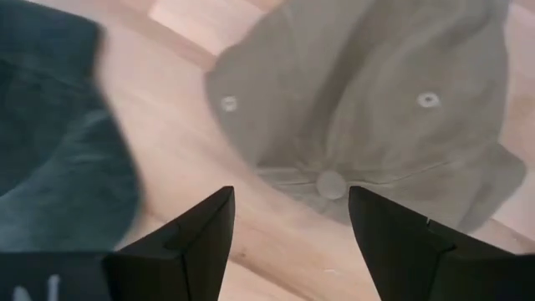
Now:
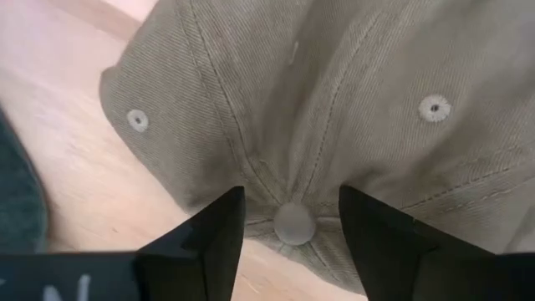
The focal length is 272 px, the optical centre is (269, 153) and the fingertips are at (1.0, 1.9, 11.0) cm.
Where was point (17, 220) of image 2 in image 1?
[124, 192]
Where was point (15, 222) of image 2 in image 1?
[123, 193]
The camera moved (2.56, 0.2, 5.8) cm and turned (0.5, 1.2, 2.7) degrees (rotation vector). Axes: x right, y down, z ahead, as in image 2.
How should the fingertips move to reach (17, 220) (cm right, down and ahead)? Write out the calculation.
Match in image 1: (124, 192)
Lens distortion: small
With the camera's turn undone = (124, 192) rotated by (-0.5, -1.2, -2.7) degrees = (118, 202)
Parallax in x = 118 − 17 = 101 px
Pixels from centre = 118 − 269 = -151 px
Depth = (focal length × move right − pixels from centre × move ahead) / parallax = (272 × 2.56 − (-151) × 5.8) / 101 = (696.32 − (-875.8)) / 101 = 1572.12 / 101 = 15.6 cm
Right of the camera ≈ -14.7 cm
Down from the camera ≈ 3.9 cm
Offset = (right, down, depth) − fingertips = (-14.7, 3.9, 15.6) − (1.0, 1.9, 11.0) = (-15.7, 2.0, 4.6) cm
If I closed now, would that point be between the fingertips? no
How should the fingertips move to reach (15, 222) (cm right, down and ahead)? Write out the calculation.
Match in image 1: (123, 193)
Lens distortion: small
With the camera's turn undone = (123, 193) rotated by (-0.5, -1.2, -2.7) degrees = (118, 203)
Parallax in x = 118 − 15 = 103 px
Pixels from centre = 118 − 269 = -151 px
Depth = (focal length × move right − pixels from centre × move ahead) / parallax = (272 × 2.56 − (-151) × 5.8) / 103 = (696.32 − (-875.8)) / 103 = 1572.12 / 103 = 15.3 cm
Right of the camera ≈ -14.5 cm
Down from the camera ≈ 3.9 cm
Offset = (right, down, depth) − fingertips = (-14.5, 3.9, 15.3) − (1.0, 1.9, 11.0) = (-15.5, 2.0, 4.3) cm
If I closed now, would that point be between the fingertips? no
